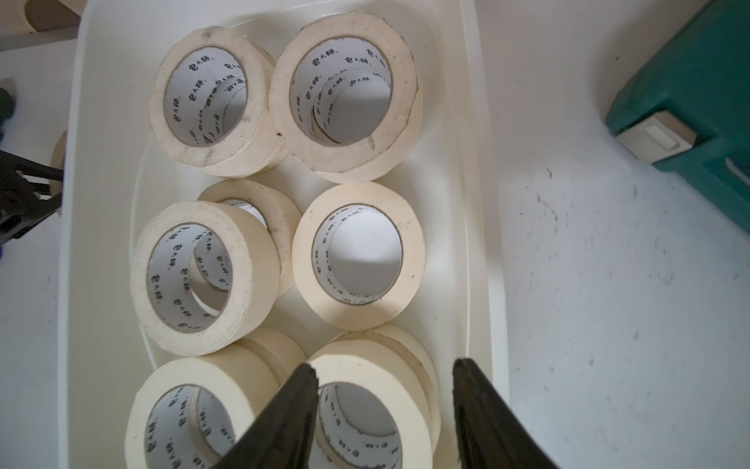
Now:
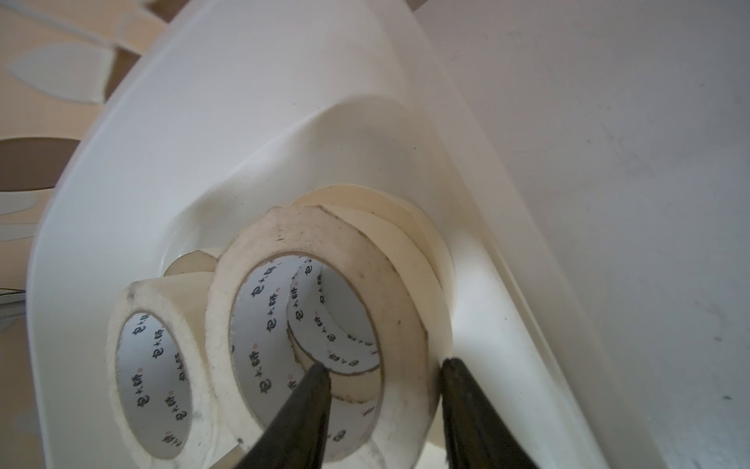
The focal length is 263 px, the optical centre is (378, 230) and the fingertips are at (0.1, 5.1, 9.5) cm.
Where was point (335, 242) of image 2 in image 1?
[386, 40]
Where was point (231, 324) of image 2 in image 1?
[298, 67]
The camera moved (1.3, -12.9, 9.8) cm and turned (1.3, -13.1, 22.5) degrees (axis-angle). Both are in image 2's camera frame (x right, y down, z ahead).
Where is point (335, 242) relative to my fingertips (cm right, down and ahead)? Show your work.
In image 1: (386, 40)
Lens distortion: small, but non-square pixels can throw off triangulation
Estimated depth ≈ 9.4 cm
Right of the camera = (x - centre x) × depth / focal length = (335 - 378) × 9.4 / 263 = -1.5 cm
Down from the camera = (y - centre y) × depth / focal length = (242 - 230) × 9.4 / 263 = 0.4 cm
From the fingertips = (right, down, depth) - fingertips = (-1.5, 0.4, 9.4) - (0.1, 5.1, 9.5) = (-1.6, -4.7, -0.1) cm
Between the fingers? no
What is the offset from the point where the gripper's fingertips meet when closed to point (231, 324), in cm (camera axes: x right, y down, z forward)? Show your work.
In image 1: (298, 67)
Lens distortion: small, but non-square pixels can throw off triangulation
Estimated depth ≈ 12.0 cm
Right of the camera ≈ -6.7 cm
Down from the camera ≈ 4.0 cm
From the fingertips = (right, down, depth) - fingertips = (-6.7, 4.0, 12.0) - (0.1, 5.1, 9.5) = (-6.8, -1.1, 2.5) cm
Between the fingers? no
